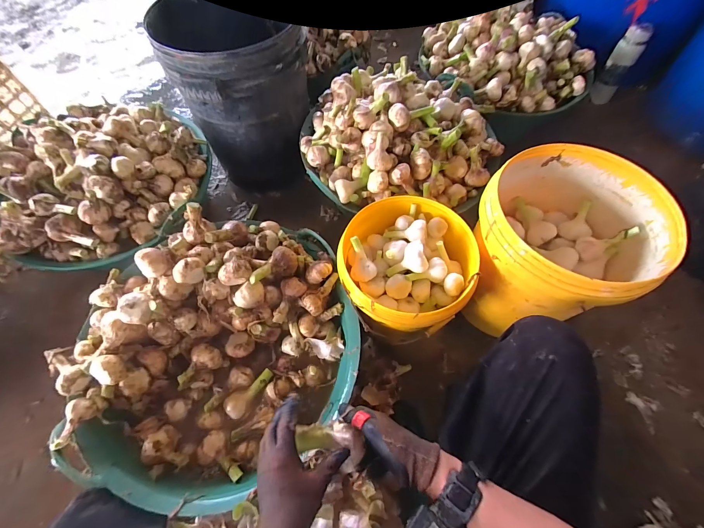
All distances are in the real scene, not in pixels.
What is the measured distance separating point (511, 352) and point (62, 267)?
3.064ft

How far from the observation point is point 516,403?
0.40 meters

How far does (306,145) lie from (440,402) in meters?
0.69

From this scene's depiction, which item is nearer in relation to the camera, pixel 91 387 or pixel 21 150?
pixel 91 387

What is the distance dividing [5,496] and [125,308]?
502 millimetres

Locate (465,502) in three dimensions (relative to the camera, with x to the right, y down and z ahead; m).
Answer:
(0.122, 0.256, 0.334)

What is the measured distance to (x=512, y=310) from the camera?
622 mm

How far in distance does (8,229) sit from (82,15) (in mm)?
1650

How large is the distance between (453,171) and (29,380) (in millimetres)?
1167

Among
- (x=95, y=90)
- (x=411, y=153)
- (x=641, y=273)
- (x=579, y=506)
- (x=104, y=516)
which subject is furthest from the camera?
(x=95, y=90)

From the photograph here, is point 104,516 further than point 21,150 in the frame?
No

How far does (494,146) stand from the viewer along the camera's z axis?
0.80m

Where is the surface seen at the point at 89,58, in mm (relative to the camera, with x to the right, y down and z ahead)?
(-1156, -905, 1369)

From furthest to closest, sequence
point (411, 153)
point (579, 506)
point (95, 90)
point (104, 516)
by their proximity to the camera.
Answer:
point (95, 90) > point (411, 153) > point (104, 516) > point (579, 506)

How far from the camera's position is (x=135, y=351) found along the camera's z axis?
58.1 cm

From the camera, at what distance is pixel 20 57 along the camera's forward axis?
53.34 inches

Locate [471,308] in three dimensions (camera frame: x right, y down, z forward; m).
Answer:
(0.283, 0.105, 0.733)

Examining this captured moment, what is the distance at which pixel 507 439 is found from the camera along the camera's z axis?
1.289 feet

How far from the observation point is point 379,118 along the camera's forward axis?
29.31 inches

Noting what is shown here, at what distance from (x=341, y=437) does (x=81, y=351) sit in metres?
0.52

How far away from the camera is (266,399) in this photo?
0.60 metres

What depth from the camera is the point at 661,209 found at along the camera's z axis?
55.5cm

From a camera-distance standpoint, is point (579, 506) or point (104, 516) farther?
point (104, 516)
